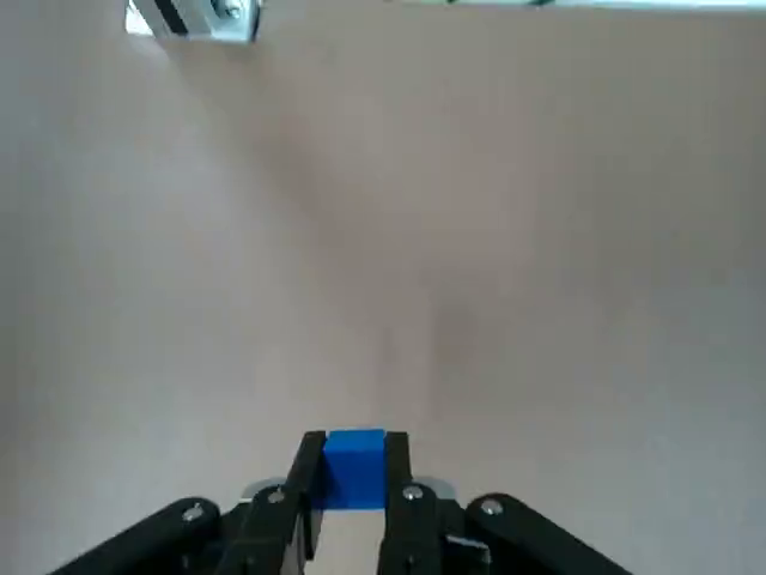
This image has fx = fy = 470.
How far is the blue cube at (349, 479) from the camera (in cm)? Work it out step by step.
Physical size ≈ 2.2 cm
Endpoints: (349, 430), (349, 509)
Apparent size = 509 − 430 = 79 px
Depth = focal length × physical size ÷ apparent size = 470 × 2.2 ÷ 79 = 13.1 cm
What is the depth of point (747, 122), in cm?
27.4
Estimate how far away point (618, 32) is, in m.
0.285
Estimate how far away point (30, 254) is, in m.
0.258
